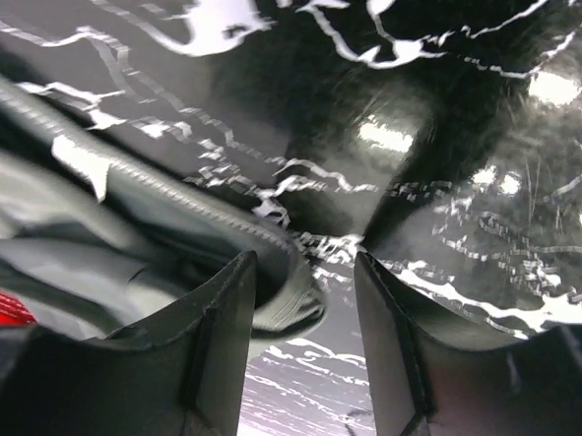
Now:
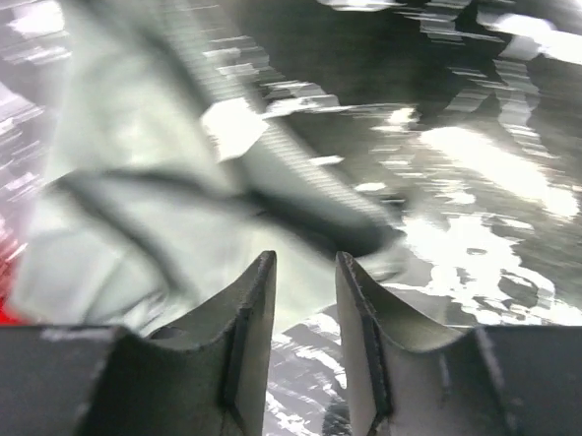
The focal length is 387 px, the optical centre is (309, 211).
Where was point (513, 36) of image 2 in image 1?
out of view
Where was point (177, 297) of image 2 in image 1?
hidden
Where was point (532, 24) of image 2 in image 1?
out of view
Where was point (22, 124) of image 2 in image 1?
out of view
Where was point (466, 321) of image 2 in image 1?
hidden
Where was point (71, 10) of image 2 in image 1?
out of view
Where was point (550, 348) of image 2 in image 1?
on the gripper
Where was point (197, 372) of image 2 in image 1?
on the gripper
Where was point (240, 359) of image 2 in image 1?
on the gripper
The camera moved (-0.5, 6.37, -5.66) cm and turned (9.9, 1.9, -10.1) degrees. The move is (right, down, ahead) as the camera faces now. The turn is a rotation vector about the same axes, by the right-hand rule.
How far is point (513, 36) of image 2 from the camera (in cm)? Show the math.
Match in image 1: out of view, so can't triangulate
Estimated depth ≈ 13.4 cm
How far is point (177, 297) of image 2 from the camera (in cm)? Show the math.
Match in image 1: hidden, so can't triangulate
Estimated depth ≈ 36.1 cm
